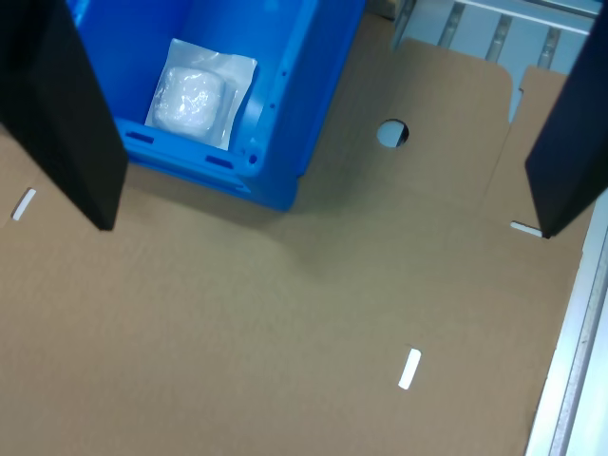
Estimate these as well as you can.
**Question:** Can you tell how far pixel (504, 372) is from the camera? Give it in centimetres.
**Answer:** about 38.6 centimetres

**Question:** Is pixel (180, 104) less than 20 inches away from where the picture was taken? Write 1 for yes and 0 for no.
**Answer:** 1

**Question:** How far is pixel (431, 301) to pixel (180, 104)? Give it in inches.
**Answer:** about 9.1 inches

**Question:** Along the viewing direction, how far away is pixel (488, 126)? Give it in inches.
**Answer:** about 17.7 inches

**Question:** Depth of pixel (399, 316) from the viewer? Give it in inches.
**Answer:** about 15.9 inches

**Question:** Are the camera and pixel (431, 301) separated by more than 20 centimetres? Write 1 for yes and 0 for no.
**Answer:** 1

